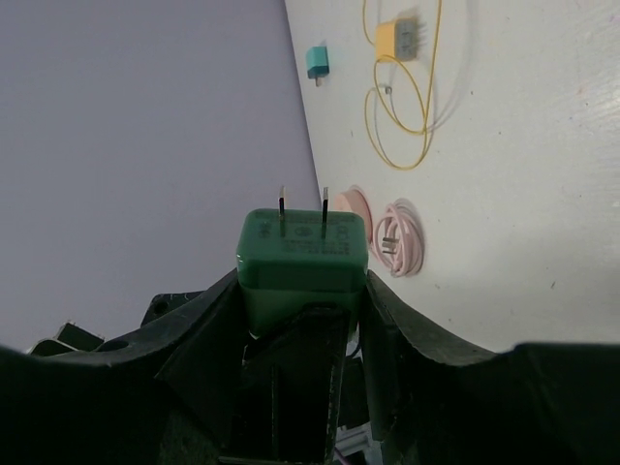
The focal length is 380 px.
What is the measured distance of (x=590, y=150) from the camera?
25.0 centimetres

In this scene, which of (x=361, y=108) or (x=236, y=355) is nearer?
(x=236, y=355)

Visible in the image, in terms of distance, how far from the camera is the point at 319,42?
0.66 metres

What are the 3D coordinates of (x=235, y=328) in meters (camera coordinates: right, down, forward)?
(-0.025, 0.031, 0.118)

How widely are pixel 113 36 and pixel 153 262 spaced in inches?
17.30

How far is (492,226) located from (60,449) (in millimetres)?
361

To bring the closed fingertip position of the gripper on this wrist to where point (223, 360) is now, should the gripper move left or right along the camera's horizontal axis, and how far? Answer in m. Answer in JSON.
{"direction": "left", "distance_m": 0.021}

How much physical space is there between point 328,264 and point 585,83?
24.0 cm

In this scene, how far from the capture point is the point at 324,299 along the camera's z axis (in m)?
0.12

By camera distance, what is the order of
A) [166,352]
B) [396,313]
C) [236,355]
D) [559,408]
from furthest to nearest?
[236,355], [396,313], [166,352], [559,408]

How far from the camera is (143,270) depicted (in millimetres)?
734

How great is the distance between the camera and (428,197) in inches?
17.32

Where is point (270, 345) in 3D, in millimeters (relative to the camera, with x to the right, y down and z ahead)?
(-16, 40, 131)

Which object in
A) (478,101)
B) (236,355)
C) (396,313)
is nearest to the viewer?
(396,313)

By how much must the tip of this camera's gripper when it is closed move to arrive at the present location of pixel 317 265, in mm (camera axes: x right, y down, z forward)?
(5, -8, -37)

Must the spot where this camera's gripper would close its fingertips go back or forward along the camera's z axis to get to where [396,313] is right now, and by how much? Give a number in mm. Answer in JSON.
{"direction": "back", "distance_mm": 53}

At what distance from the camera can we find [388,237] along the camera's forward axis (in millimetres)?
511

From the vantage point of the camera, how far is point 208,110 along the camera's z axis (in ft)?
2.53

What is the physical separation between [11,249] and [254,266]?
0.77 meters

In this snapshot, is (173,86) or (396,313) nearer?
(396,313)

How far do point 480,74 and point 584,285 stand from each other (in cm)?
19.1

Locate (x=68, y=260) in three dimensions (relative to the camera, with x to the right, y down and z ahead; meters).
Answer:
(-0.460, 0.055, 0.697)

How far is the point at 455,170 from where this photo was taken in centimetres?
38.5

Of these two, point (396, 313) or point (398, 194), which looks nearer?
point (396, 313)

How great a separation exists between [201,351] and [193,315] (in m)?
0.01

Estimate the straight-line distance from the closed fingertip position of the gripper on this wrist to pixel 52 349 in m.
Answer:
0.14

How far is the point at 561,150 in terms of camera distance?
27.0 cm
